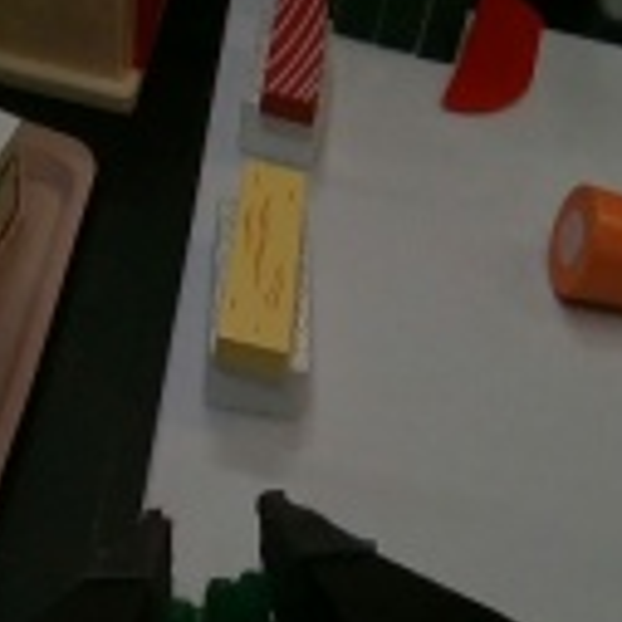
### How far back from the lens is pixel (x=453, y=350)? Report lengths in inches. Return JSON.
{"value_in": 12.5}

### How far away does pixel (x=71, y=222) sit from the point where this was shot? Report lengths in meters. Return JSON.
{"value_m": 0.301}

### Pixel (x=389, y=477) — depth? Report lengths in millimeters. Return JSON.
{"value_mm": 278}

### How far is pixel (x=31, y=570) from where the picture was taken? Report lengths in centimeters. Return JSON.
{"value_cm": 23.0}

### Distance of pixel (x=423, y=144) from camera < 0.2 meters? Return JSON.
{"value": false}

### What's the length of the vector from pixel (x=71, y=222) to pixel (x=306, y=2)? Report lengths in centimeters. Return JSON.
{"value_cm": 13.9}

